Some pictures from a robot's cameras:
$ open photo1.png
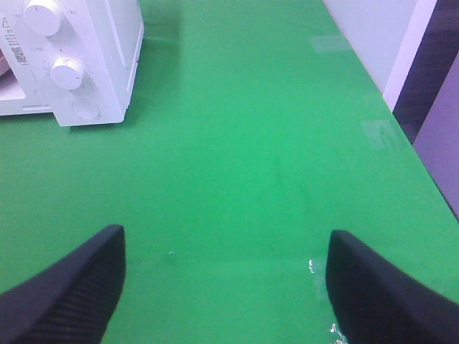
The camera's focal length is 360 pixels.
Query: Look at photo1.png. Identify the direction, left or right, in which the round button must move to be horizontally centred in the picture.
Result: Right
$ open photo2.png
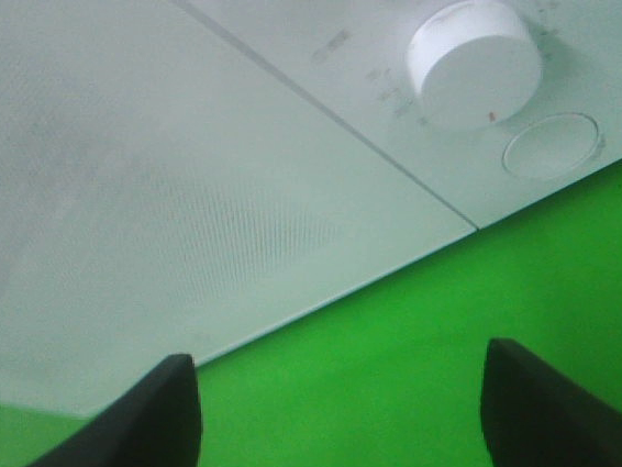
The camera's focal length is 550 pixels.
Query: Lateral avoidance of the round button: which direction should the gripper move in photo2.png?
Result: Left
